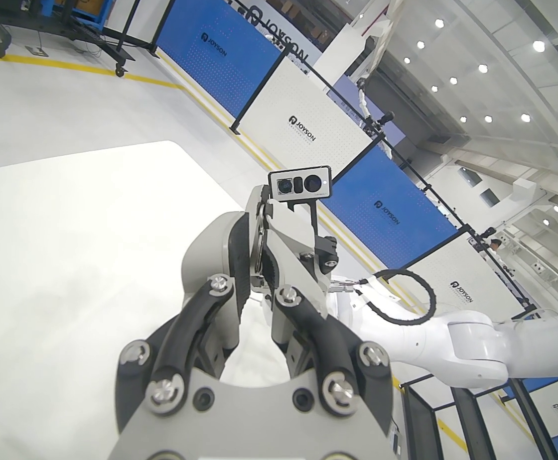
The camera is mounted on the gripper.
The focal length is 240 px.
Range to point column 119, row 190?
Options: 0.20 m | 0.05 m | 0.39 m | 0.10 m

0.39 m

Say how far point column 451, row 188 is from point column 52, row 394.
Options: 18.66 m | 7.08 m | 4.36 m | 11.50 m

7.08 m

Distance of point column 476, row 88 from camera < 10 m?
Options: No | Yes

Yes

